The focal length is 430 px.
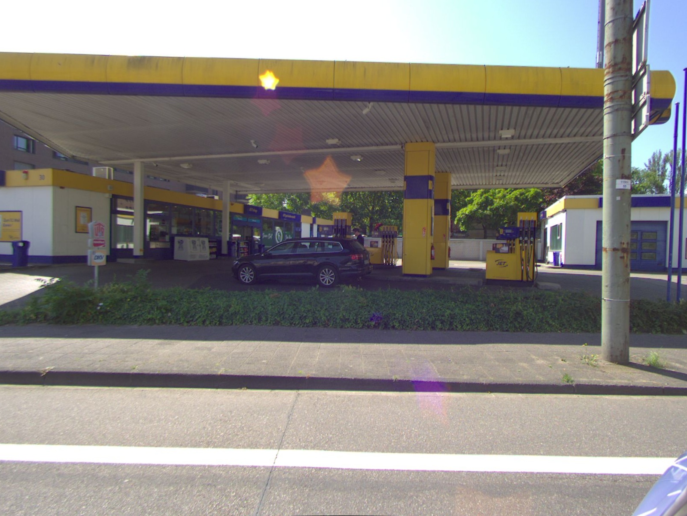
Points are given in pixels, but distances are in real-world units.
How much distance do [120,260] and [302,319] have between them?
14.5 metres

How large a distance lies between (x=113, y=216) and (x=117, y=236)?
881 millimetres

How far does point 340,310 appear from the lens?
791 centimetres

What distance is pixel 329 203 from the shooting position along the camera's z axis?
45.8m

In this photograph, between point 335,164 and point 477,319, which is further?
point 335,164

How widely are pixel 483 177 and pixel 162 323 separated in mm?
19745

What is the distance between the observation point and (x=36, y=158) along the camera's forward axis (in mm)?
51991

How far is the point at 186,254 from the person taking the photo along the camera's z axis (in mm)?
22174

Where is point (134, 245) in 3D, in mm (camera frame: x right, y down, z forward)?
(-9417, -529, 19159)

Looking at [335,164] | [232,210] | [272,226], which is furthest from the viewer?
[272,226]

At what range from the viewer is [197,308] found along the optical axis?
794 cm

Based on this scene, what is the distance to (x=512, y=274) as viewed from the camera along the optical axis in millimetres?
13866

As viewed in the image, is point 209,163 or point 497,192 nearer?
point 209,163

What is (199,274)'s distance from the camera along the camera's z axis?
16.7m

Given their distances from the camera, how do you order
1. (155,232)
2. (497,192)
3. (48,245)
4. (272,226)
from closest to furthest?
(48,245), (155,232), (272,226), (497,192)

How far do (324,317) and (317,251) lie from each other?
5518 millimetres

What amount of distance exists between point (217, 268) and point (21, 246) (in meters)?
7.31

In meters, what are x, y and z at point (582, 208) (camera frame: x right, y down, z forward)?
(15.03, -3.00, 26.79)

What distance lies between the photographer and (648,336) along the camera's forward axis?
7265 millimetres

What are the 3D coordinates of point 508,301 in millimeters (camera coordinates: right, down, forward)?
(3267, 830, 8452)

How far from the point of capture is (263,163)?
18614 millimetres

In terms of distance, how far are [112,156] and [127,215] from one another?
2.66m

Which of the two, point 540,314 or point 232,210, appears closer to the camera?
point 540,314
